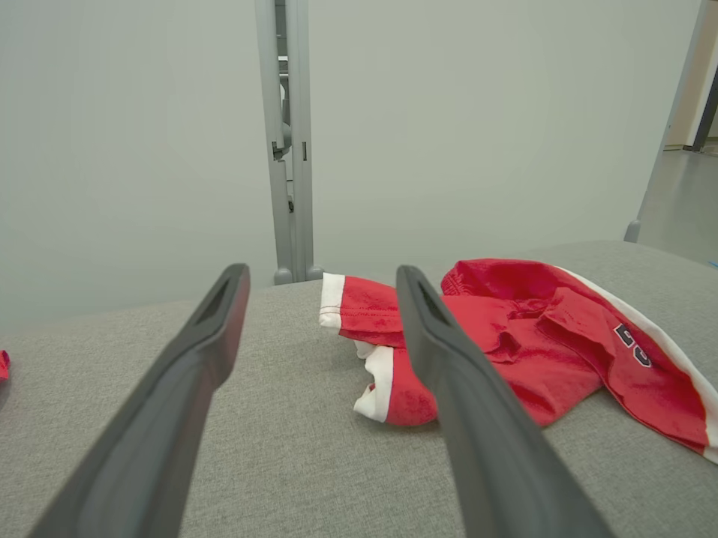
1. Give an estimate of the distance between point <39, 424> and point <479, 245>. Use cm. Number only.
89.9
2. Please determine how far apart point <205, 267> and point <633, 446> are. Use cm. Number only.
68.6
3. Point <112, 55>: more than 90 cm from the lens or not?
No.
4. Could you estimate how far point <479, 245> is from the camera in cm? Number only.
94.5
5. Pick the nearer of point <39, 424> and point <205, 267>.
point <39, 424>
